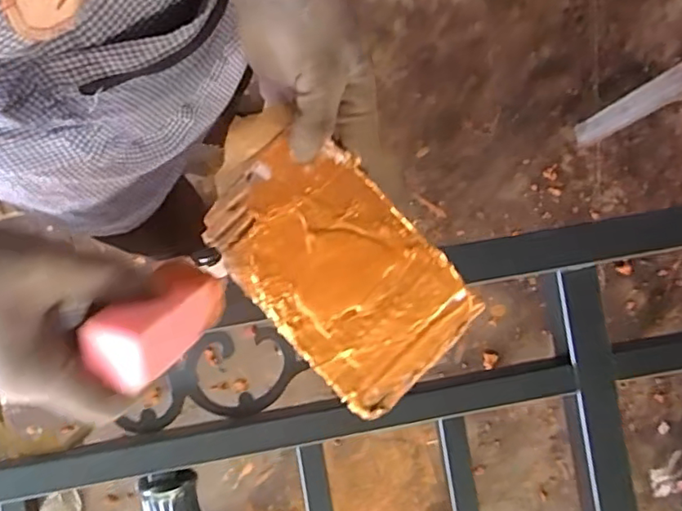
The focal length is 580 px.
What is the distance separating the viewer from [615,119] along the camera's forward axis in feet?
4.211

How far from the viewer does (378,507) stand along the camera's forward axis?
1.323m

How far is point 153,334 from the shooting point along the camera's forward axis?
0.273 meters

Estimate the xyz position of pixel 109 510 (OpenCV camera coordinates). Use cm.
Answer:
(-52.4, 57.6, 128.9)

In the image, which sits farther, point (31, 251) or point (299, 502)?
point (299, 502)

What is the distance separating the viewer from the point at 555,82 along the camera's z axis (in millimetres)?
1376

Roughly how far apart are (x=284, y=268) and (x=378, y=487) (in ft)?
3.614

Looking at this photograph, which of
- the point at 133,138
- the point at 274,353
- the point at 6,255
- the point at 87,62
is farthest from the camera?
the point at 274,353

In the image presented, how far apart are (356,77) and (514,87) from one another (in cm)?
116.7

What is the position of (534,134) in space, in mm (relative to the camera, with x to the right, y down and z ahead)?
(459, -288, 1375)

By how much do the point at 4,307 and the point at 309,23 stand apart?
210mm

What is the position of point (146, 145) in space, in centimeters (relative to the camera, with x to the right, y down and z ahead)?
(-16.9, -9.6, 49.8)

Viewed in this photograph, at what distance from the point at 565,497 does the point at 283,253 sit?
1.314 meters

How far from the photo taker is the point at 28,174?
47.9 cm

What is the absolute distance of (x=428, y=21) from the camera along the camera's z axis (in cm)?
135.2

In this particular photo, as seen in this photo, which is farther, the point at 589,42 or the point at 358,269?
the point at 589,42

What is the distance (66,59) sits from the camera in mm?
346

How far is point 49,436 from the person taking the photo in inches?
21.81

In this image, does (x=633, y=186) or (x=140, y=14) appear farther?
(x=633, y=186)

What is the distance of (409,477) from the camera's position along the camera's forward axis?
1.348 m

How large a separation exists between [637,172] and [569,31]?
1.242 ft

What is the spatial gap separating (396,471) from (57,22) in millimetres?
1260

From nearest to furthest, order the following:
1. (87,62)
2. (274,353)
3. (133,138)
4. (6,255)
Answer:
(6,255), (87,62), (133,138), (274,353)
